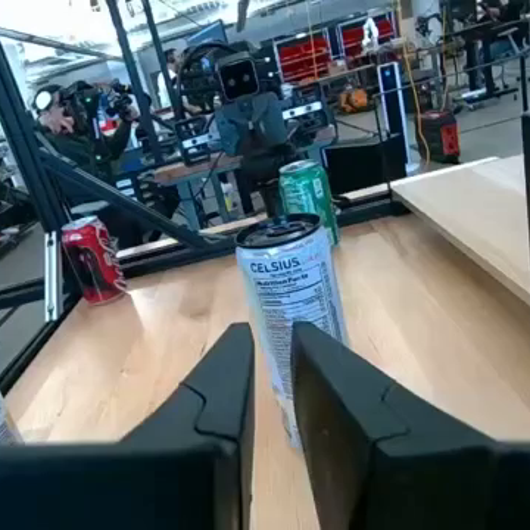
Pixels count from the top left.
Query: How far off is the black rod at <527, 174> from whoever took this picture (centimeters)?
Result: 31.7
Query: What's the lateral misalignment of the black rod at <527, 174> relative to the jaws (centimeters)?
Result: 19.1 right
